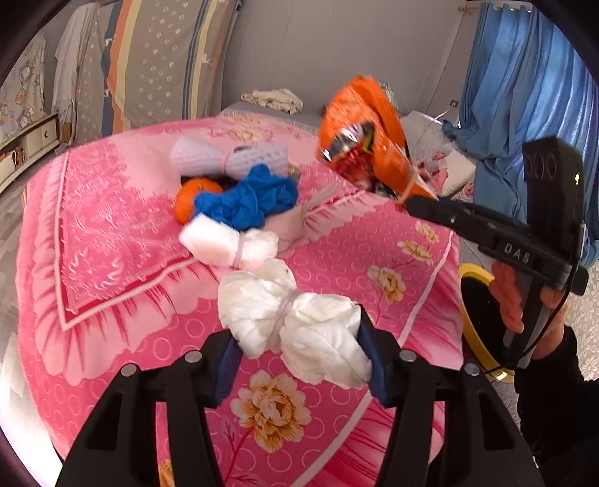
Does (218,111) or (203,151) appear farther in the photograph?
(218,111)

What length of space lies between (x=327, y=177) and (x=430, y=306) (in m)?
0.293

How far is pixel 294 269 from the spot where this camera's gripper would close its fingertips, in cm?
8.3

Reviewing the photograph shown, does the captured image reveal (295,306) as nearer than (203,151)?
Yes

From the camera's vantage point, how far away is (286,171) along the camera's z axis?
258 mm

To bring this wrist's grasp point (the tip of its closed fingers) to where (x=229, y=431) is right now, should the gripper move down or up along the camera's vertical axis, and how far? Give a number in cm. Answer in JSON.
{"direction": "down", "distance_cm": 6.7}

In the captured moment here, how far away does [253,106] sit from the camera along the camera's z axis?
1.434m

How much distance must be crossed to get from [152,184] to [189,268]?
16.7 cm

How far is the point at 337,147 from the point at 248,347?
0.122 m

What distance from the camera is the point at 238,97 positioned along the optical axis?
1863 millimetres

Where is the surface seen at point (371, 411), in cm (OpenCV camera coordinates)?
(4.7, 10.4, 12.2)

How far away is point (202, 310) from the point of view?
0.156m

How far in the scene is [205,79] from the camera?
1.324 m

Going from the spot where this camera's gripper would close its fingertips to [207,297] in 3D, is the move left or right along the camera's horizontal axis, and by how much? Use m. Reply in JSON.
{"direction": "left", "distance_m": 0.071}

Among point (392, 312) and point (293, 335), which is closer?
point (293, 335)

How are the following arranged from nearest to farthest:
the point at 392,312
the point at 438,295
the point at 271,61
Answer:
the point at 392,312
the point at 438,295
the point at 271,61

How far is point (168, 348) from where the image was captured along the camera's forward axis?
12.6 centimetres

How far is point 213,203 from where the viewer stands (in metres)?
0.187

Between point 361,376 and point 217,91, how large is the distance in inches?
84.32

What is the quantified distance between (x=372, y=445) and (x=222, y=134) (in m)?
0.567

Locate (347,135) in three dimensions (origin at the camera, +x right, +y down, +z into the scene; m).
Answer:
(0.030, -0.075, 0.129)

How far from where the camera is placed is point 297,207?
0.223 meters

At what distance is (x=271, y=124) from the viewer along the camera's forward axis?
1.969ft

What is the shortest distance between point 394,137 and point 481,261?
897 millimetres

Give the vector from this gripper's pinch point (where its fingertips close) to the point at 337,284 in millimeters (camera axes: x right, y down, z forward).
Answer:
(34, -7, 78)

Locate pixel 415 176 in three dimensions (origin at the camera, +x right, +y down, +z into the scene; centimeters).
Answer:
(8.8, -6.0, 15.3)

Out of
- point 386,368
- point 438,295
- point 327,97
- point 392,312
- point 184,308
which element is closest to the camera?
point 386,368
